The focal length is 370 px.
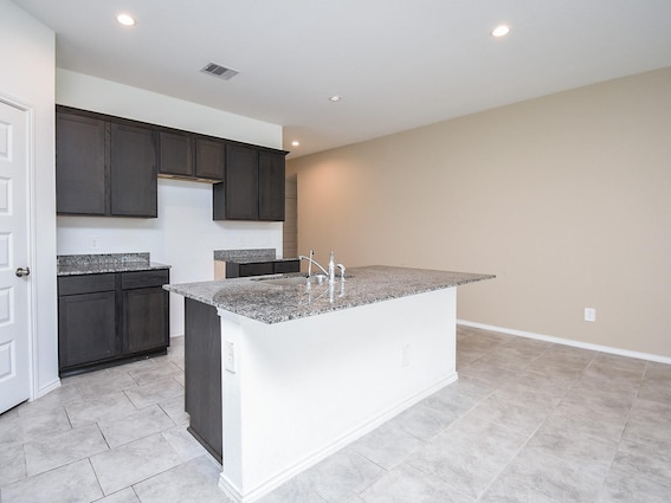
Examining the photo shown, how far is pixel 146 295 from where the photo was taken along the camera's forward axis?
10.8 feet

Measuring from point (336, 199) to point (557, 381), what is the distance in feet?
14.1

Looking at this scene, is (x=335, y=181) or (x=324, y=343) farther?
(x=335, y=181)

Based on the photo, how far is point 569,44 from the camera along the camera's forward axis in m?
2.98

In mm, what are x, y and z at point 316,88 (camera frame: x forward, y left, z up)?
(3758, 202, 1675)

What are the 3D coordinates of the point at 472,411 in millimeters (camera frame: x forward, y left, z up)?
(2521, -919, -1076)

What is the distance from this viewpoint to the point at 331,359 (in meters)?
2.03

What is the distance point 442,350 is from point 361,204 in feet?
11.5

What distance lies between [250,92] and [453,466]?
371 centimetres

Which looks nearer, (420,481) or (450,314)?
(420,481)

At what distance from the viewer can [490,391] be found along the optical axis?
2.85 metres

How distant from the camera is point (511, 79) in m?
3.64

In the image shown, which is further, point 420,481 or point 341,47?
point 341,47

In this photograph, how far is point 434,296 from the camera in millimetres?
2825

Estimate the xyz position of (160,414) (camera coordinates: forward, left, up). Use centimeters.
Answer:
(235, 115, -107)

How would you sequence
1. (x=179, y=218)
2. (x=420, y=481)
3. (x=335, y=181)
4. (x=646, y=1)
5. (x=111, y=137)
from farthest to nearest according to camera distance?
(x=335, y=181) > (x=179, y=218) > (x=111, y=137) > (x=646, y=1) > (x=420, y=481)

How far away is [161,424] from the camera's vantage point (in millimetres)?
2231

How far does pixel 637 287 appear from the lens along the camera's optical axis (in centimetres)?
364

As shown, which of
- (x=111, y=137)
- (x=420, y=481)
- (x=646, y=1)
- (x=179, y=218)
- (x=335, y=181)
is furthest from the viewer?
(x=335, y=181)

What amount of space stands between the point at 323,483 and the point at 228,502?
44cm

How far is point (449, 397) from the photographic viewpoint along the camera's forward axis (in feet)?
8.97

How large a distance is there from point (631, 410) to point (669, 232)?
184 cm

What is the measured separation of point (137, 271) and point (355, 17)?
2726 mm
